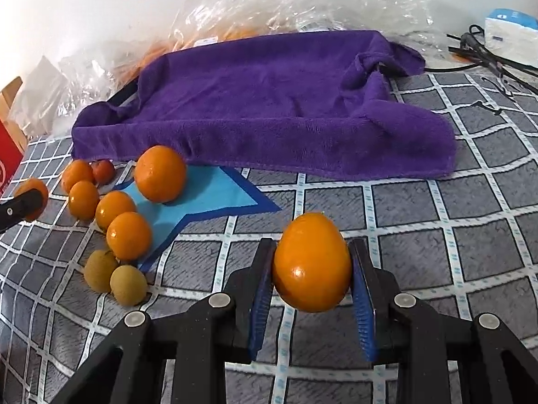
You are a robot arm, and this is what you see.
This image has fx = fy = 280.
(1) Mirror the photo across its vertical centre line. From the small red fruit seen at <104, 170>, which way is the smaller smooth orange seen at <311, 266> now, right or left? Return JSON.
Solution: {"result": "left"}
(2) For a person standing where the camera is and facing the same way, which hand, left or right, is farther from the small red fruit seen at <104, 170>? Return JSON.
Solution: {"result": "right"}
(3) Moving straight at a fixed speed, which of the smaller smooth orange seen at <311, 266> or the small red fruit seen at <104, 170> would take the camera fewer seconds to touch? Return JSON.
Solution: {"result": "the smaller smooth orange"}
